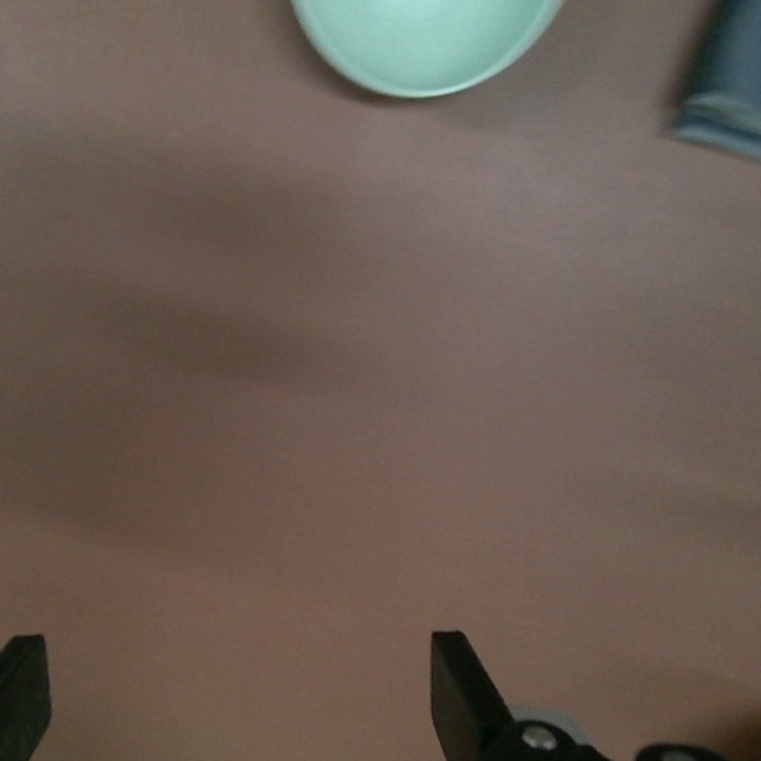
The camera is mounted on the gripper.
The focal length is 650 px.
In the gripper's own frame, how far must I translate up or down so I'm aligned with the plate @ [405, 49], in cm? Shift 23 cm up.
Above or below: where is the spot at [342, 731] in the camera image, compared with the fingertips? The spot at [342, 731] appears below the fingertips in the camera image.
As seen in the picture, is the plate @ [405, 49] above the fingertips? Yes.
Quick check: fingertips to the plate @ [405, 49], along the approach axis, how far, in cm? 22 cm in the pointing direction.
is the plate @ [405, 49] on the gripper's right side yes
